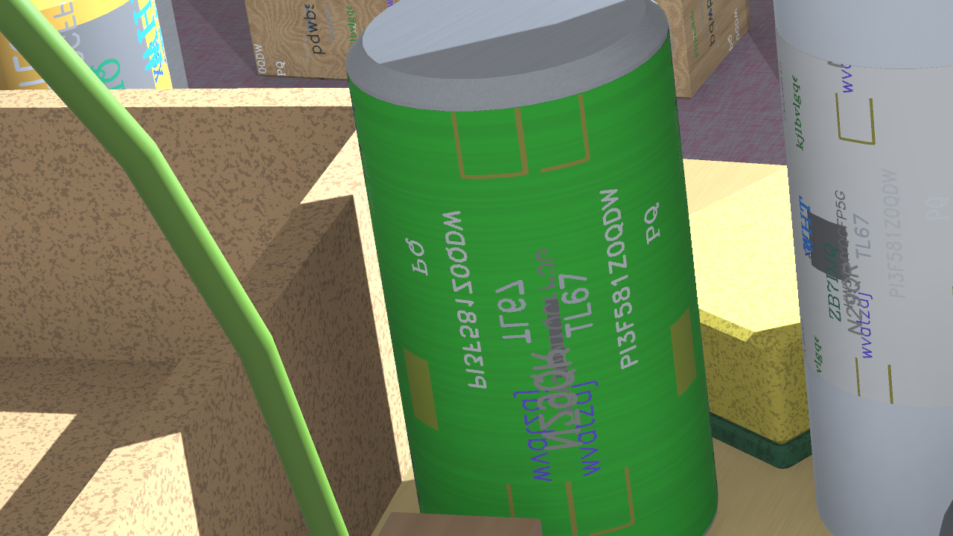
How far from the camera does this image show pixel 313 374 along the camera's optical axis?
1.810ft

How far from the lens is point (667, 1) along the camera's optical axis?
100.65 inches

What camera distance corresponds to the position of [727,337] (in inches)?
23.00

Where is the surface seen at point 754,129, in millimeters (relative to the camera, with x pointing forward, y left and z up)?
(2516, -270, 134)

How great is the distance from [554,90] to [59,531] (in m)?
0.126

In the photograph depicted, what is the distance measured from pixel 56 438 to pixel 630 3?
7.97 inches

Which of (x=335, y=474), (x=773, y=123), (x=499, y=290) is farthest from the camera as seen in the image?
(x=773, y=123)

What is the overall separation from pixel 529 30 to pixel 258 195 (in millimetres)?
138

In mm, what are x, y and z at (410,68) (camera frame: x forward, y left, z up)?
(509, 13, 39)

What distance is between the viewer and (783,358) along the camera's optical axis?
57.6 cm

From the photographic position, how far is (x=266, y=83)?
2.790m

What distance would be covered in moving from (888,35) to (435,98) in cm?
8.7

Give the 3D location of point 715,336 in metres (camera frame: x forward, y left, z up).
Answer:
(0.588, -0.054, -0.015)

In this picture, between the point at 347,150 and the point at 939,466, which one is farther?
the point at 347,150

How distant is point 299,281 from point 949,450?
13.9 centimetres

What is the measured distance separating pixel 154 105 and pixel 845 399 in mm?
195

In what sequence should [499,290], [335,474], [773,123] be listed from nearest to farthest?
[499,290] → [335,474] → [773,123]

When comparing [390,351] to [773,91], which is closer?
[390,351]

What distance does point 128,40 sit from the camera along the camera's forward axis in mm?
671

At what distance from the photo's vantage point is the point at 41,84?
2.167 ft

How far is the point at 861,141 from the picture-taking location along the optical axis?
0.506 m

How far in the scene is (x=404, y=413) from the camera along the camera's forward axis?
0.559 metres

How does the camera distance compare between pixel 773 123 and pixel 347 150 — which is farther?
pixel 773 123
